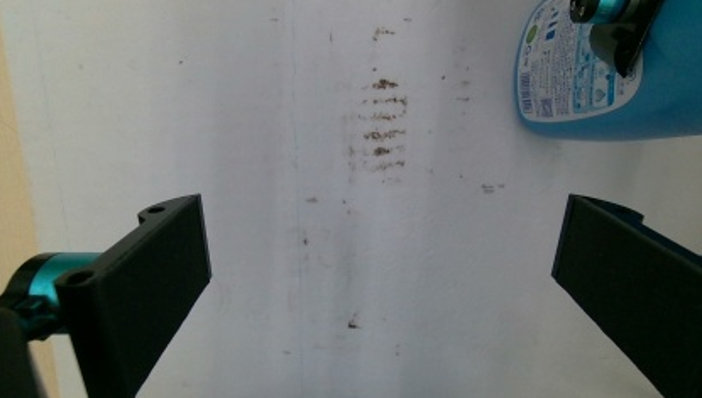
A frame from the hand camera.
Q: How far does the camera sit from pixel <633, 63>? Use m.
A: 0.141 metres.
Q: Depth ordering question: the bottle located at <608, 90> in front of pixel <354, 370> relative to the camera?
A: Yes.
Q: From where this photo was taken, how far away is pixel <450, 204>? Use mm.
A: 265 millimetres.
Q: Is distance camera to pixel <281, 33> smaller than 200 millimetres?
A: No.
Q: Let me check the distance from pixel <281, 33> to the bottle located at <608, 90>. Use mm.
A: 192 millimetres.
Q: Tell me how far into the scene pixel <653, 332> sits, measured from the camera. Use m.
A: 0.071 metres.
